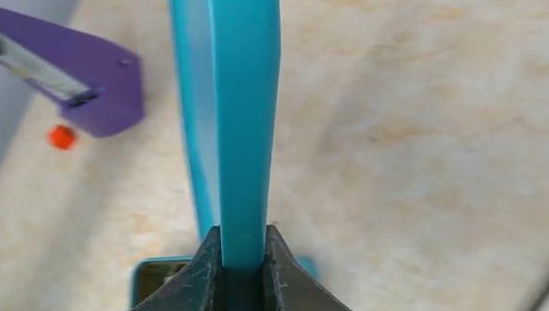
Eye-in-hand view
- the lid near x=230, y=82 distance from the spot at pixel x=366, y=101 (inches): 15
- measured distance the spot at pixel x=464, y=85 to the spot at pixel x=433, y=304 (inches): 8
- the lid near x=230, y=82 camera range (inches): 3
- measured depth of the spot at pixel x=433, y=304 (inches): 14
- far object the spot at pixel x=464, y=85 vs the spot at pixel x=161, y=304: spot at pixel x=464, y=85
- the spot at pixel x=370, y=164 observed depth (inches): 17
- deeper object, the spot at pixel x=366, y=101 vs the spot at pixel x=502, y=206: spot at pixel x=366, y=101
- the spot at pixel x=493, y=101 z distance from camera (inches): 15
